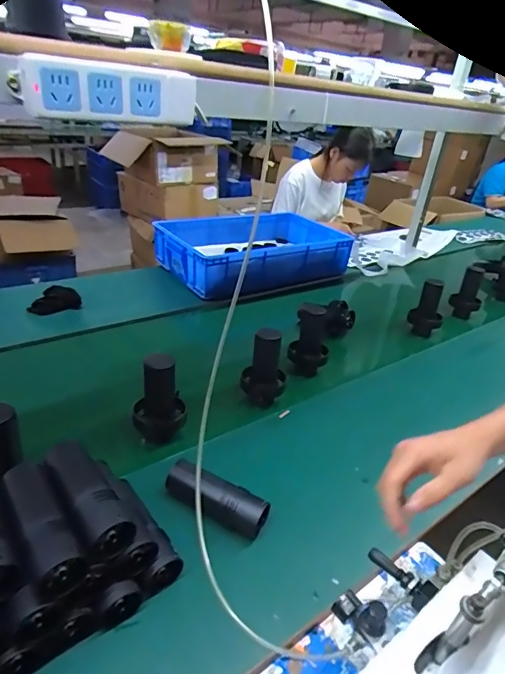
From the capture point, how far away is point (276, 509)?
2.351ft

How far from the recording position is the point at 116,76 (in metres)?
0.42

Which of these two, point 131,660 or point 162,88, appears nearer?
point 162,88

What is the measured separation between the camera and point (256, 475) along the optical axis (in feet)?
2.50

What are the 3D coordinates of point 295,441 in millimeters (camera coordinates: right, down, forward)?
(83, 203, 844)

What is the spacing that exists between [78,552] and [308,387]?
27.07 inches

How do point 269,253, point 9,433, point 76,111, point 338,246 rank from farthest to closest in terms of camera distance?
1. point 338,246
2. point 269,253
3. point 9,433
4. point 76,111

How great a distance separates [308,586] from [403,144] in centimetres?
164.2

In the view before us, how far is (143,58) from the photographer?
0.43 meters

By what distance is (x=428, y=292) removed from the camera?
128.5cm

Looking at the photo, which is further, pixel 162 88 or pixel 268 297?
pixel 268 297

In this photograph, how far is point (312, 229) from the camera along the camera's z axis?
1.80 meters

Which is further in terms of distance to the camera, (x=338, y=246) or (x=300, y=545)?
(x=338, y=246)

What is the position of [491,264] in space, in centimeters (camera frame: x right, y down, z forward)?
(97.8, -29.8, 178.0)

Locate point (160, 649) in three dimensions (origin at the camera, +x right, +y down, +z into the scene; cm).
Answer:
(-11.1, 37.3, 52.0)

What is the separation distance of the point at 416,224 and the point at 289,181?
573mm

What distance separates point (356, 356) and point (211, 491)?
1.50 meters

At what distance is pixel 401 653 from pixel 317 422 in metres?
0.49

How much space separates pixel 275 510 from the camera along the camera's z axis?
0.71 meters

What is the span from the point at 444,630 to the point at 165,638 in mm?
321

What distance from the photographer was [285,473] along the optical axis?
775mm

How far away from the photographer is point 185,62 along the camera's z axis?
0.47 m

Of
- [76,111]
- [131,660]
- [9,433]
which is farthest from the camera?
[9,433]
